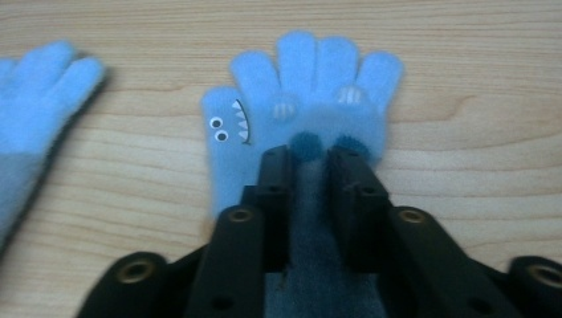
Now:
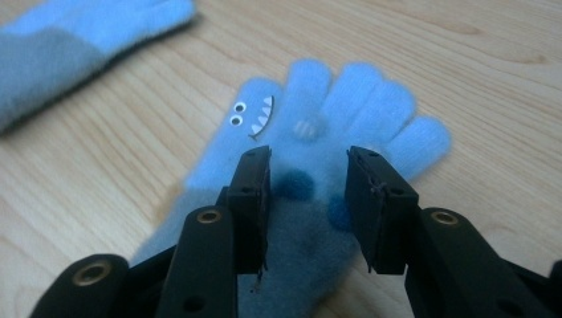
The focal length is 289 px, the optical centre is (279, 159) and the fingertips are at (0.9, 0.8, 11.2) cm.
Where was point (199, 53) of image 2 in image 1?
[133, 102]
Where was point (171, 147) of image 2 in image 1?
[171, 199]
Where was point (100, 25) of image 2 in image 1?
[14, 130]
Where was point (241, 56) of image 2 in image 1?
[176, 83]
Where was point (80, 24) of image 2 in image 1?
out of view
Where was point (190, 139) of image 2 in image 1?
[184, 181]
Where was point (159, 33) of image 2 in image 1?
[81, 105]
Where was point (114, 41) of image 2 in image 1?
[41, 136]
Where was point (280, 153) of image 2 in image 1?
[276, 141]
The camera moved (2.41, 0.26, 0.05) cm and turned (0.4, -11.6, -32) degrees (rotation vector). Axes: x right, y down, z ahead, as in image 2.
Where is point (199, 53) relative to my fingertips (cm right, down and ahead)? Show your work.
Same point in image 1: (133, 102)
Lens distortion: small
Corrected for the turn = (133, 102) rotated by (-0.4, 11.6, 32) degrees = (245, 58)
Shift in x = 245 - 199 = 46 px
Pixels from centre = 245 - 279 = -34 px
Depth = (focal length * move right - pixels from centre * move ahead) / shift = (289 * 2.41 - (-34) * 0.05) / 46 = (696.49 - (-1.7)) / 46 = 698.19 / 46 = 15.2 cm
Right of the camera = (x - centre x) * depth / focal length = (199 - 279) * 15.2 / 289 = -4.2 cm
Down from the camera = (y - centre y) * depth / focal length = (53 - 159) * 15.2 / 289 = -5.6 cm
Offset = (right, down, depth) - fingertips = (-4.2, -5.6, 15.2) - (0.9, 0.8, 11.2) = (-5.1, -6.4, 4.0) cm
Is that point where the fingertips would close? no
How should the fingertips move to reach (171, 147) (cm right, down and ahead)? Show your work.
Same point in image 1: (171, 199)
Lens distortion: small
Corrected for the turn = (171, 199) rotated by (-0.4, 11.6, 32) degrees = (226, 154)
Shift in x = 226 - 171 = 55 px
Pixels from centre = 226 - 279 = -53 px
Depth = (focal length * move right - pixels from centre * move ahead) / shift = (289 * 2.41 - (-53) * 0.05) / 55 = (696.49 - (-2.65)) / 55 = 699.14 / 55 = 12.7 cm
Right of the camera = (x - centre x) * depth / focal length = (171 - 279) * 12.7 / 289 = -4.7 cm
Down from the camera = (y - centre y) * depth / focal length = (147 - 159) * 12.7 / 289 = -0.5 cm
Offset = (right, down, depth) - fingertips = (-4.7, -0.5, 12.7) - (0.9, 0.8, 11.2) = (-5.6, -1.3, 1.5) cm
Is that point where the fingertips would close? no
